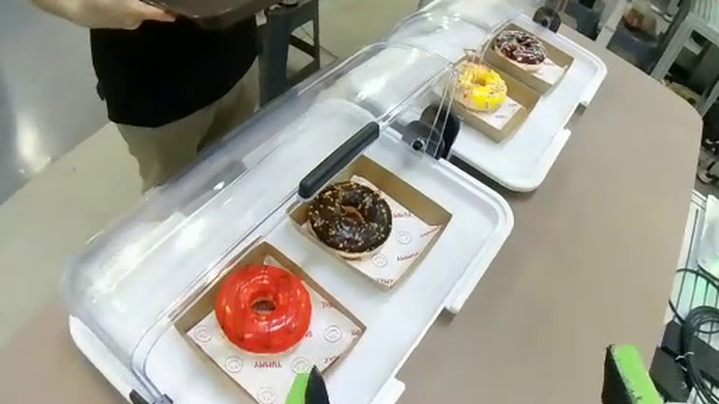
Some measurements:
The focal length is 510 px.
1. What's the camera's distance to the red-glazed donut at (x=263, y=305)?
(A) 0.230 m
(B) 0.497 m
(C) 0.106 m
B
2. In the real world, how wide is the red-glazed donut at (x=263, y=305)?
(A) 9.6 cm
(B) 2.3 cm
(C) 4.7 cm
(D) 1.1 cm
A
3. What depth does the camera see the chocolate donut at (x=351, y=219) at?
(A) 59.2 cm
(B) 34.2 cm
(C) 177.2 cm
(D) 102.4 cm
A
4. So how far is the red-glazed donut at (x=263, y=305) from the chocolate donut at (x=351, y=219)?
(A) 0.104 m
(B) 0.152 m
B
